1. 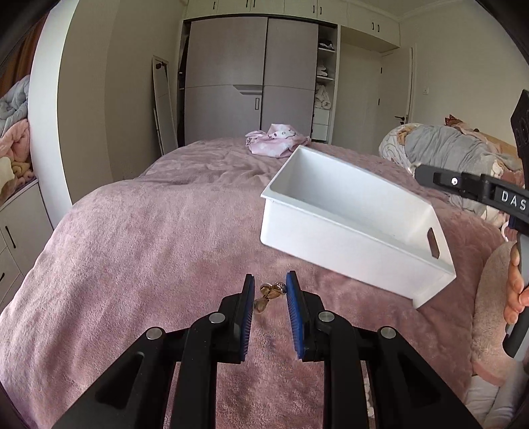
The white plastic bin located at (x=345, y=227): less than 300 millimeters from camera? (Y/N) Y
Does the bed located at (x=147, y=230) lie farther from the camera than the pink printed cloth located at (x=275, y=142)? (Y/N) N
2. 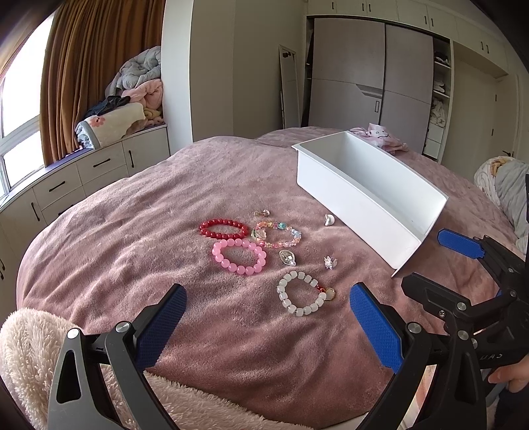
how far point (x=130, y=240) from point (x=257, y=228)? 222 millimeters
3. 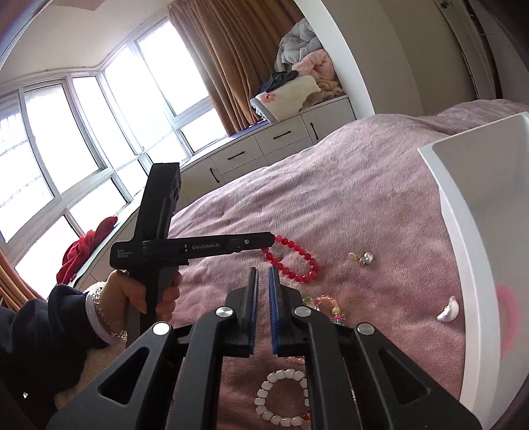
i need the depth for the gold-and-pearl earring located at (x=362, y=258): 217 millimeters
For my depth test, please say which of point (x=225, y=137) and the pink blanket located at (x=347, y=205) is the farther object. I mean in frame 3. Point (x=225, y=137)
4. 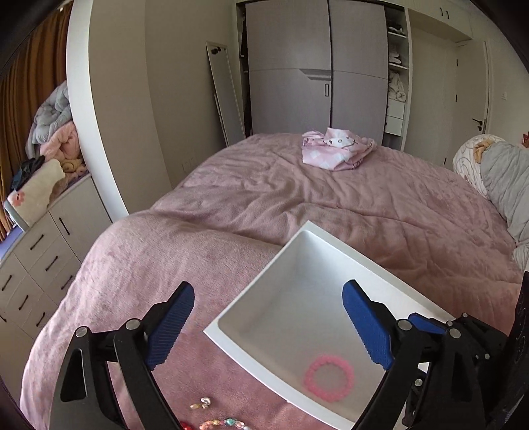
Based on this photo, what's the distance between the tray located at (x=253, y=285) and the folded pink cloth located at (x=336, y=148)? 672 millimeters
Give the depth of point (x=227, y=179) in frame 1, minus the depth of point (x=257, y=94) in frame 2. -1058 millimeters
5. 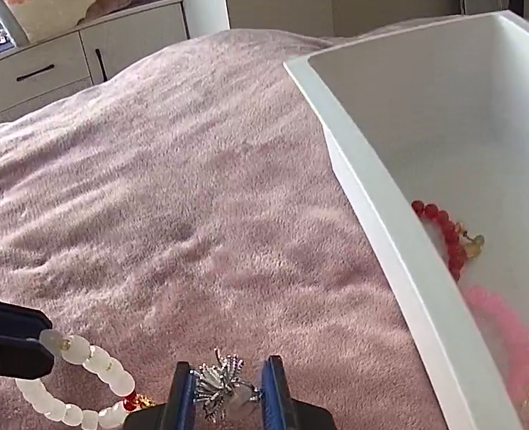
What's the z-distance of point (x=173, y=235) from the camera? 320 millimeters
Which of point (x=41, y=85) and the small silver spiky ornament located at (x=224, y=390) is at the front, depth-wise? The small silver spiky ornament located at (x=224, y=390)
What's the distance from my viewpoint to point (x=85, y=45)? 1284 millimeters
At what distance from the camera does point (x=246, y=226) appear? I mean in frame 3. 380 millimeters
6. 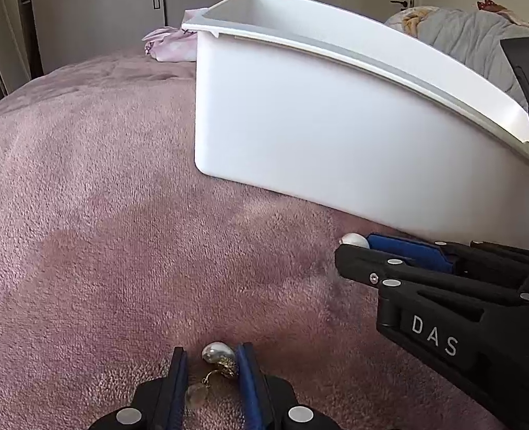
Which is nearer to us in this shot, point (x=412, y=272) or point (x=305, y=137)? Point (x=412, y=272)
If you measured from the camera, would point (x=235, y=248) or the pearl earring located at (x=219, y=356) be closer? The pearl earring located at (x=219, y=356)
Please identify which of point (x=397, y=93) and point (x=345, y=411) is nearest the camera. Point (x=345, y=411)
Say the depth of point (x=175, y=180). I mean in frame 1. 505 millimeters
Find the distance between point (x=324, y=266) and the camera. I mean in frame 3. 244 millimeters
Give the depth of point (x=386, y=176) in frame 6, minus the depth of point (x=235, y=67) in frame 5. -315 millimeters
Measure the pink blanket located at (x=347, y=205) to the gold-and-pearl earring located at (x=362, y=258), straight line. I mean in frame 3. 104 millimeters
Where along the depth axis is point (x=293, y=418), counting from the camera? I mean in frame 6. 70 millimeters
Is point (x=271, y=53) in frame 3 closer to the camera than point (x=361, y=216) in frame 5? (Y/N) N
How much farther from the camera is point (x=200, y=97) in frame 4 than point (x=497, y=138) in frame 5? 1088 millimeters
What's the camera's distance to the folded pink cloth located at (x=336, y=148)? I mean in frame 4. 703 millimeters
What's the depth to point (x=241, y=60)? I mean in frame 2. 1260 millimeters
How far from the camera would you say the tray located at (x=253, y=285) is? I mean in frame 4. 215 millimeters
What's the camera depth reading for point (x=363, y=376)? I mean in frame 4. 210 millimeters
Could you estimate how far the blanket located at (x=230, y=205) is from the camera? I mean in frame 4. 514 millimeters
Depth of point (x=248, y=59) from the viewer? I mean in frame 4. 1676 millimeters
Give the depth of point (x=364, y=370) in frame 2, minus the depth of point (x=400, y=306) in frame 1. -58 millimeters
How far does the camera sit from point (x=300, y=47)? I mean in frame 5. 506 millimeters
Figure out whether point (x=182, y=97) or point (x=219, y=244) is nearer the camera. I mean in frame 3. Point (x=219, y=244)
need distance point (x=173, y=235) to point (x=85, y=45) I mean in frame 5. 1241 millimeters
